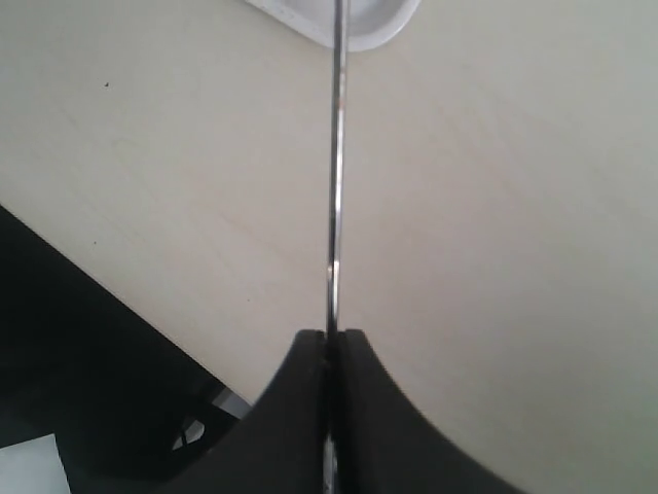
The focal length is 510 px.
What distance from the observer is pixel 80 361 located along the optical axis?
35.0 cm

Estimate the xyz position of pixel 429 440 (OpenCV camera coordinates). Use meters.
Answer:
(0.015, 0.031, 0.073)

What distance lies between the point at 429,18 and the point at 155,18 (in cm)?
13.4

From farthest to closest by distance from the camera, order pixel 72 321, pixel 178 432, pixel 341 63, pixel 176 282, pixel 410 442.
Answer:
1. pixel 178 432
2. pixel 72 321
3. pixel 176 282
4. pixel 341 63
5. pixel 410 442

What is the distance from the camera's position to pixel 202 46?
0.254 metres

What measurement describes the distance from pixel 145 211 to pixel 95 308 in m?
0.086

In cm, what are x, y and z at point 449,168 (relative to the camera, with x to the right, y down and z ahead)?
(6.0, -2.9, 25.0)

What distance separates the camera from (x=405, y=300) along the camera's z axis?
10.22 inches

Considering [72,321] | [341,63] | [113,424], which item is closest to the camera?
[341,63]

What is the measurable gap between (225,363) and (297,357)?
0.608 feet

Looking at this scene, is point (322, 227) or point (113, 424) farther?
point (113, 424)

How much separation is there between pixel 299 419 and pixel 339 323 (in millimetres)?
187

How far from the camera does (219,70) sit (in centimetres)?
25.5

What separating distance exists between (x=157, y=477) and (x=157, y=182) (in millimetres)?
207

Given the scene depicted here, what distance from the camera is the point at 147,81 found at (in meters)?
0.259

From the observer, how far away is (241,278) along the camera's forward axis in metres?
0.267

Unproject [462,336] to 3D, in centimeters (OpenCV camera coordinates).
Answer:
(6.9, 5.6, 25.9)

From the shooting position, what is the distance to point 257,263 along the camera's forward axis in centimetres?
26.5

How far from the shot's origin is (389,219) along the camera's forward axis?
0.838 feet

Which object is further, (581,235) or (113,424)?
(113,424)

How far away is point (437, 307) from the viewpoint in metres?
0.258

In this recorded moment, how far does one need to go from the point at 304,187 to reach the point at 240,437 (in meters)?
0.191
